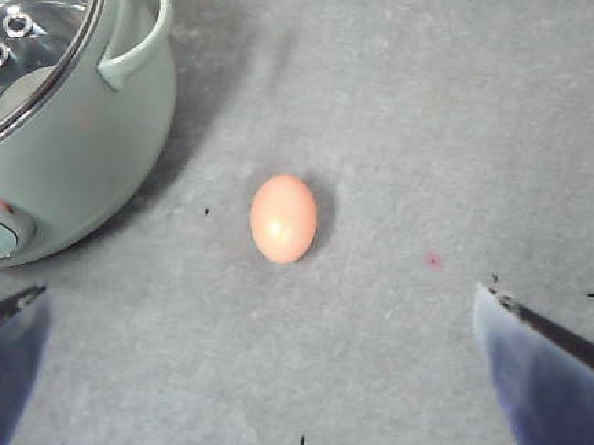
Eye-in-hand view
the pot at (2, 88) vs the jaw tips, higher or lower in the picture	Higher
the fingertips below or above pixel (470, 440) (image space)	Above
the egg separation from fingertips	261 mm
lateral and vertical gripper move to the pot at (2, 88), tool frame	Left: 213 mm; down: 34 mm
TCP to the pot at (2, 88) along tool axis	370 mm
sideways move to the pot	Left: 213 mm
